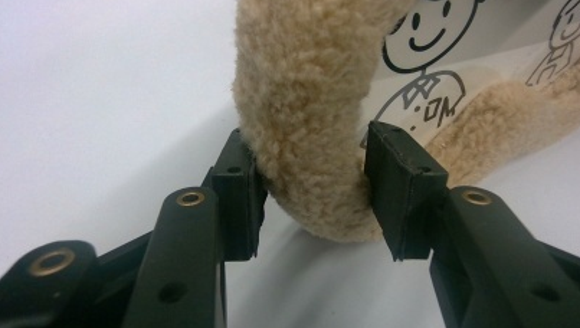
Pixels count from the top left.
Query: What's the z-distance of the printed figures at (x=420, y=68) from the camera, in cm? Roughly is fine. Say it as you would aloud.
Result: ten centimetres
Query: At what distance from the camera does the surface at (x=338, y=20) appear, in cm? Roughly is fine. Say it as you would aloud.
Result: seven centimetres
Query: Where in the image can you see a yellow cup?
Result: not in frame
